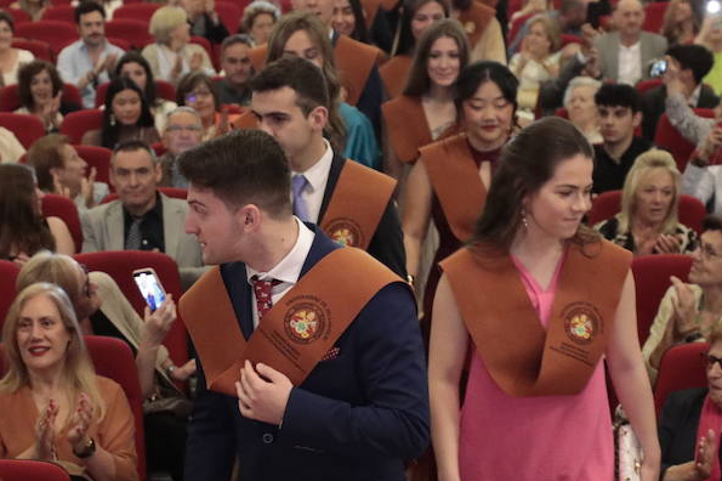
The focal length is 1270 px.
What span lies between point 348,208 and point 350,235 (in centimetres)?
7

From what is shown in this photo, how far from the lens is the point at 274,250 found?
7.15 feet

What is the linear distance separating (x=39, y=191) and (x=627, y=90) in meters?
2.31

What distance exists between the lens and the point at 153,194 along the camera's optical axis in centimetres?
447

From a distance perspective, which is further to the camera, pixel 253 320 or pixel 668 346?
pixel 668 346

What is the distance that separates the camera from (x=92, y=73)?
295 inches

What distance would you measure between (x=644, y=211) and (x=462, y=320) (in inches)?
76.3

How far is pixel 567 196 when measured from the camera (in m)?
2.51

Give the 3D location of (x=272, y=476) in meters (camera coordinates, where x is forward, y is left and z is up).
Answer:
(2.21, 0.16, -0.41)

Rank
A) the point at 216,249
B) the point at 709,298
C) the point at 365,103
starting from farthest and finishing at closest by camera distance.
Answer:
the point at 365,103, the point at 709,298, the point at 216,249

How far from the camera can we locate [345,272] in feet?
7.13

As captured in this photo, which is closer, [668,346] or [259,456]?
[259,456]

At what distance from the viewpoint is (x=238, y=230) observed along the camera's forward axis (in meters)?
2.14

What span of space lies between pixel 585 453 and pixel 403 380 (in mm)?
587

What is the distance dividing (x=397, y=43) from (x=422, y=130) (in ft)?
4.38

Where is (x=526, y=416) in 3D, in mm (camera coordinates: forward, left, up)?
(2543, -331, -352)

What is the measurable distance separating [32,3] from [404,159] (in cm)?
586

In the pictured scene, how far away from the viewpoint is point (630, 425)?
9.13 feet

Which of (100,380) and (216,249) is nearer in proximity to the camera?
(216,249)

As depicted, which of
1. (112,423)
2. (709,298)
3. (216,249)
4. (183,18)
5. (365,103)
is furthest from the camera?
(183,18)

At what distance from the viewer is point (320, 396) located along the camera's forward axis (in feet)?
6.91

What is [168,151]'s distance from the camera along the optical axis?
5402mm

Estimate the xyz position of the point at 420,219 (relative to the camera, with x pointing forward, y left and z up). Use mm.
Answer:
(3897, -180, 63)
